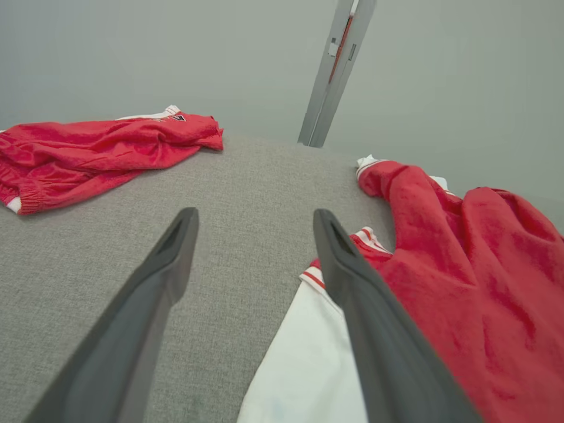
Q: Which is at a greater distance from the camera, pixel (121, 201) or pixel (488, 63)?
A: Pixel (488, 63)
Q: How far does pixel (540, 229) lie from the point of view of this shot? Give it in cm.
A: 31.8 cm
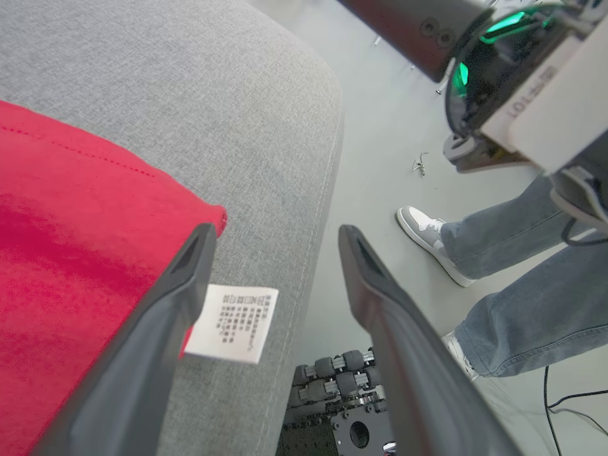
Q: Which is at a greater distance from the camera, pixel (380, 143) or pixel (360, 183)?
A: Pixel (380, 143)
Q: How far does pixel (531, 137) lie from the point of view of this shot? Give it in cm.
A: 8.5 cm
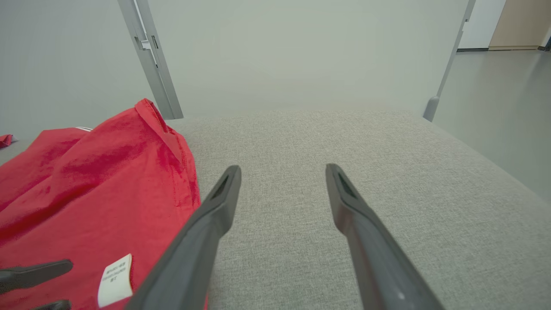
Q: Which is at a greater distance from the camera, pixel (312, 123) or pixel (181, 254)?
A: Pixel (312, 123)
Q: How far does pixel (292, 55) lie from the point of view of this shot? Give it in cm.
A: 66.8 cm
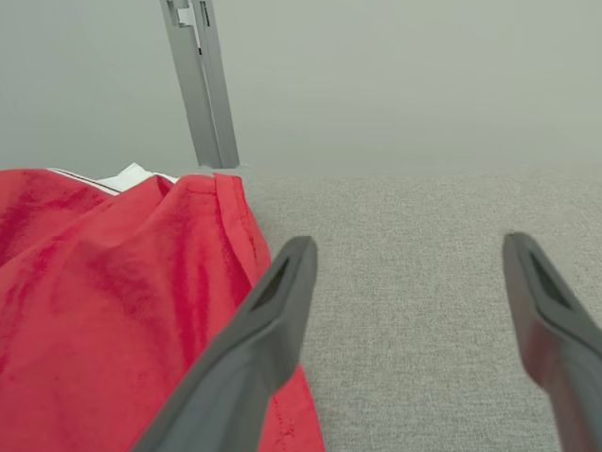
Q: Which is at a greater distance from the camera, pixel (234, 15) or pixel (466, 393)?
A: Pixel (234, 15)
Q: How far does pixel (247, 83) lie from the point of view of this shot? Give it in cm.
A: 75.8 cm
